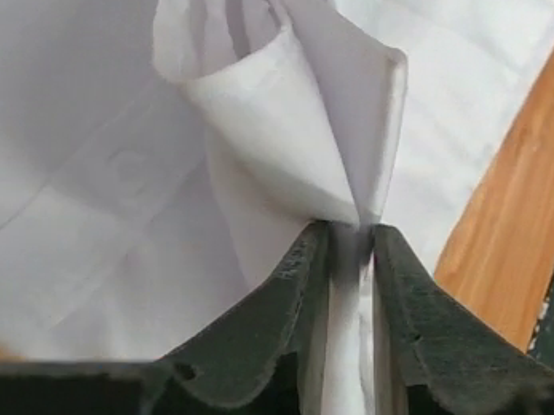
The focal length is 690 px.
Prompt: If I'm looking through this camera, how far away is the spot at pixel (412, 126)?
Response: 10 in

Prompt: Which is farther from the spot the photo was taken from, the spot at pixel (42, 358) or the spot at pixel (478, 237)?
Response: the spot at pixel (478, 237)

Prompt: Distance, the spot at pixel (412, 126) to the spot at pixel (478, 237)?
Response: 3 in

Prompt: please estimate depth for the spot at pixel (530, 112)
Response: 12 in

Prompt: Which one is closer to the lens, the spot at pixel (275, 374) or the spot at pixel (390, 203), in this image?
Response: the spot at pixel (275, 374)

Prompt: From the camera, how far is the spot at pixel (187, 123)?
Response: 8 in

